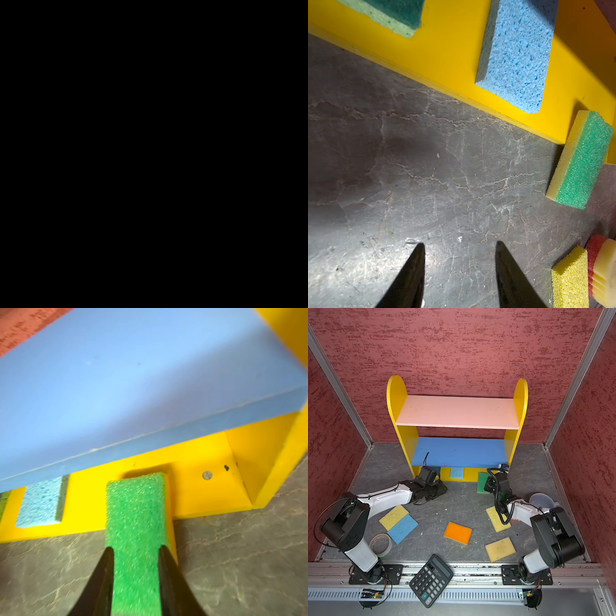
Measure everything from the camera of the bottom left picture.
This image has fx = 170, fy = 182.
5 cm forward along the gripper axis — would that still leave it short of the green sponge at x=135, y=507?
yes
